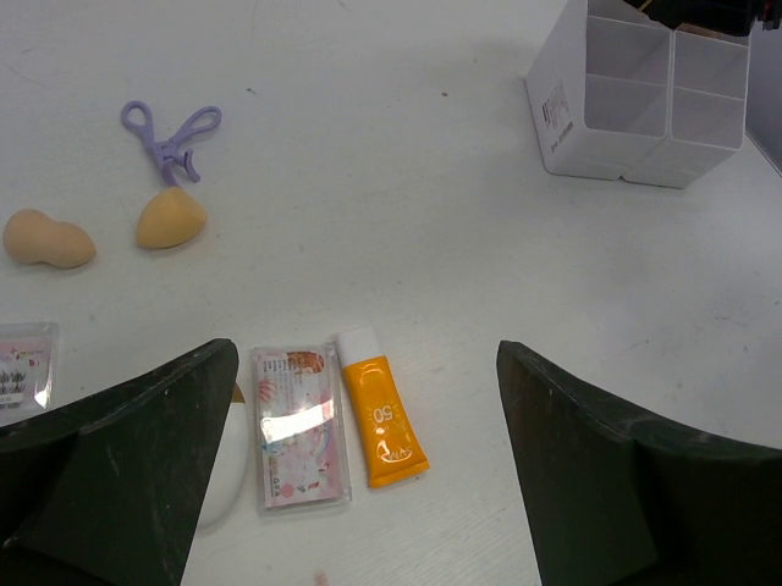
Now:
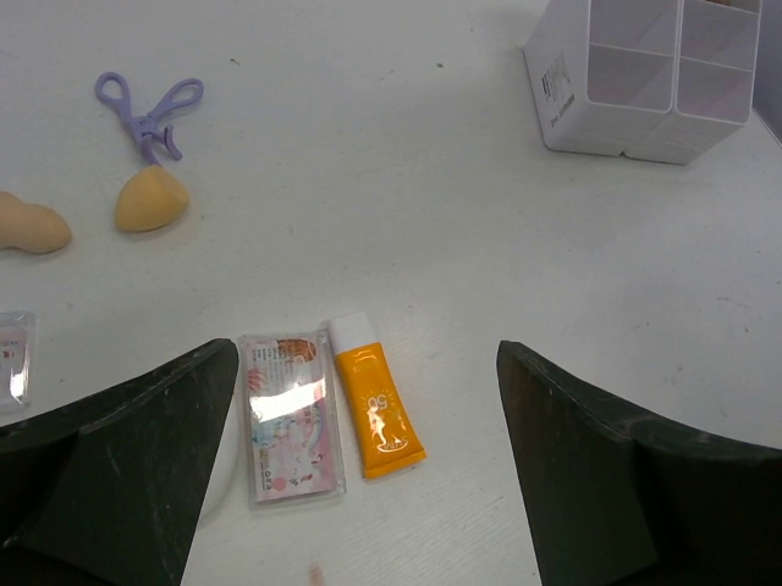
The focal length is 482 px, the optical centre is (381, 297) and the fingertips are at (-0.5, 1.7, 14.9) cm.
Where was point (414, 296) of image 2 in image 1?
[419, 312]
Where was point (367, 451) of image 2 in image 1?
[372, 460]
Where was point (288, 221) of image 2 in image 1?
[299, 240]
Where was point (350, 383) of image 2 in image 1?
[356, 395]
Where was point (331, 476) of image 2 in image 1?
[337, 484]
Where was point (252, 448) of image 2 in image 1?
[261, 456]
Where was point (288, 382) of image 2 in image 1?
[298, 393]
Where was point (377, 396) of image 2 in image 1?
[382, 408]
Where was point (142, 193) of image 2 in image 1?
[162, 212]
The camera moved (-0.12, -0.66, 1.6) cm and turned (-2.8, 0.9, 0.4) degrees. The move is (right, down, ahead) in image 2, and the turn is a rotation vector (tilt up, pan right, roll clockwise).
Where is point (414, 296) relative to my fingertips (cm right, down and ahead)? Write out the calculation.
Match in image 1: (419, 312)
Lens distortion: small
Without the rotation = (419, 312) rotated by (2.8, -0.9, -0.4) degrees = (411, 288)
Parallax in y = 288 − 296 = -8 px, too small to triangulate
Depth by eye ≈ 39.7 cm
Right of the camera = (x − centre x) × depth ÷ focal length = (414 − 381) × 39.7 ÷ 482 = 2.7 cm
Down from the camera = (y − centre y) × depth ÷ focal length = (296 − 297) × 39.7 ÷ 482 = -0.1 cm
From the fingertips = (right, down, depth) − fingertips = (2.7, -0.1, 39.7) − (-0.5, 1.7, 14.9) = (3.2, -1.8, 24.8) cm
Between the fingers? no
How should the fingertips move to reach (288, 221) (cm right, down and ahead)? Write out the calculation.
Match in image 1: (299, 240)
Lens distortion: small
Without the rotation = (299, 240) rotated by (2.8, -0.9, -0.4) degrees = (290, 216)
Parallax in y = 216 − 221 = -5 px, too small to triangulate
Depth by eye ≈ 39.4 cm
Right of the camera = (x − centre x) × depth ÷ focal length = (288 − 381) × 39.4 ÷ 482 = -7.6 cm
Down from the camera = (y − centre y) × depth ÷ focal length = (221 − 297) × 39.4 ÷ 482 = -6.2 cm
From the fingertips = (right, down, depth) − fingertips = (-7.6, -6.2, 39.4) − (-0.5, 1.7, 14.9) = (-7.1, -7.9, 24.5) cm
Between the fingers? no
